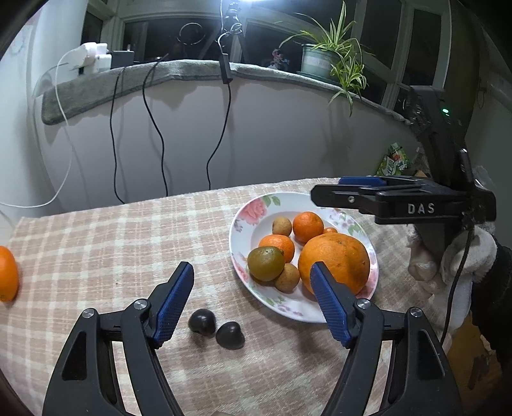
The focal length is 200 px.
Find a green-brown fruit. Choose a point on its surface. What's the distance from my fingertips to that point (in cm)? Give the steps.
Where the fingertips would meet: pixel (251, 264), depth ~ 13.1 cm
Green-brown fruit: pixel (265, 262), depth ~ 16.1 cm
Forward = object depth - fingertip depth = 16.1 - 13.1 = 3.0 cm
Right of the fingertips ~ 1.2 cm
Down from the fingertips ~ 0.7 cm
Straight-line distance = sqrt(forward**2 + right**2 + down**2) = sqrt(3.0**2 + 1.2**2 + 0.7**2) = 3.3 cm
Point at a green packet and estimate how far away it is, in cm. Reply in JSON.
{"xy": [395, 162], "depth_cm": 64.8}
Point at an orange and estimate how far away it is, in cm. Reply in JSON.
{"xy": [344, 254], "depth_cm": 15.6}
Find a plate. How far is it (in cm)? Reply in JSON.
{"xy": [253, 220], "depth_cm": 23.3}
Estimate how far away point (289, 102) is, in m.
0.43
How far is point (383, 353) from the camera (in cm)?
13.7
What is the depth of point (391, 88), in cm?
130.8
